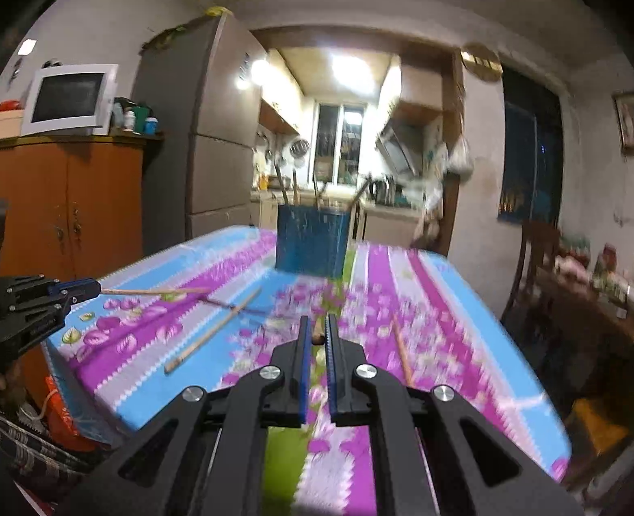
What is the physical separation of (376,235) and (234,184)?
3.550 feet

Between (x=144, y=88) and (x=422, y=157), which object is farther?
(x=422, y=157)

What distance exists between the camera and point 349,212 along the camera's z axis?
46.9 cm

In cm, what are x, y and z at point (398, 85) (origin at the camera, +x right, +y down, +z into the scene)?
(64.4, -138.3, 156.8)

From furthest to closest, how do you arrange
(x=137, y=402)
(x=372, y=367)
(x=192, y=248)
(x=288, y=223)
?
(x=192, y=248) → (x=288, y=223) → (x=137, y=402) → (x=372, y=367)

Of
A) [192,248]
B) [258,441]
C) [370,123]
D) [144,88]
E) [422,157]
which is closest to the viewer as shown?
[258,441]

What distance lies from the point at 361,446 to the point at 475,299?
1.440ft

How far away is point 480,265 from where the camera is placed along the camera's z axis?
4.932 ft

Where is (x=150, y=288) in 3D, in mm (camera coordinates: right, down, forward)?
(-303, 53, 378)

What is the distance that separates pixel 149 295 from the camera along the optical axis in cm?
35.5

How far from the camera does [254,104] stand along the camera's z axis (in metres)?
1.247

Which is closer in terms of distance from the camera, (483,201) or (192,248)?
(192,248)

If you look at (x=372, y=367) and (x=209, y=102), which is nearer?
(x=372, y=367)

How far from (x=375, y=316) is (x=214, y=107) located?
111.1cm

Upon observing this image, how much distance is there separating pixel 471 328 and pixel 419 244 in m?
1.517

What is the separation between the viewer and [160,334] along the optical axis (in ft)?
0.878

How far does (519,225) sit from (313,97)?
3.323m

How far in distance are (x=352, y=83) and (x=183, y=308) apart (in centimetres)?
336.1

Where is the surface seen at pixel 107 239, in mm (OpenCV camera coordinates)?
(-850, -81, 745)

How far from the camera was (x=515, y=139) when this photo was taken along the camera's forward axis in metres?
1.264

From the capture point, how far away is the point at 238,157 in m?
1.248

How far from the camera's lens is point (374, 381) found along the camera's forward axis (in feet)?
0.237

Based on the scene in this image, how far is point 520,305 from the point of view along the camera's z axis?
138.4 centimetres
